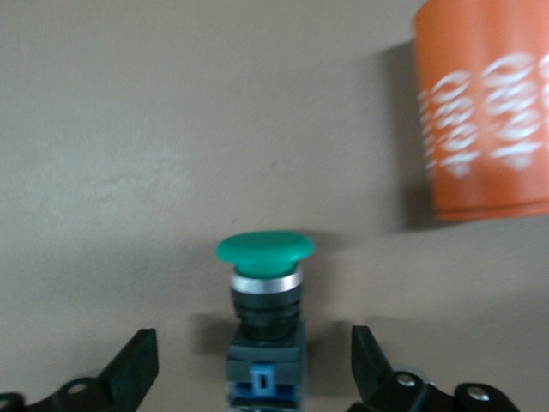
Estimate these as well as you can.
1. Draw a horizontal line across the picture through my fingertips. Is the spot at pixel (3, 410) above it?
No.
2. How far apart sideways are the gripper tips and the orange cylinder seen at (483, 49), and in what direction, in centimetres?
Maybe 8.0 centimetres right.
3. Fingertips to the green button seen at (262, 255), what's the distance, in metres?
Around 0.058 metres, I'd say.
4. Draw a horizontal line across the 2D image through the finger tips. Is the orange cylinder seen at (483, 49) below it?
No.
